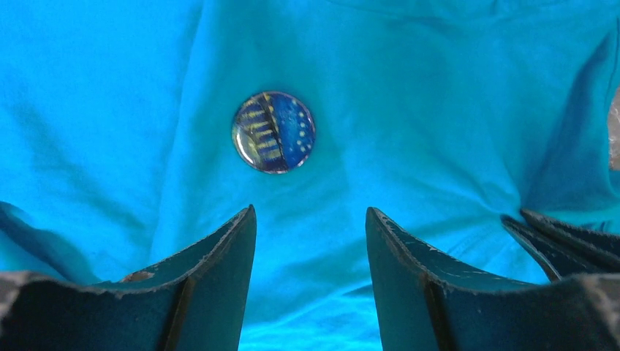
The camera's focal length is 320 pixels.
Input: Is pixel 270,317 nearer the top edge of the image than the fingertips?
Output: no
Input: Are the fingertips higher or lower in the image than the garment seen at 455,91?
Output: lower
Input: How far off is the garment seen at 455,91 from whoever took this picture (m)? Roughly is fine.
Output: 0.16m
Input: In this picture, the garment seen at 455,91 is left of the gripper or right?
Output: right
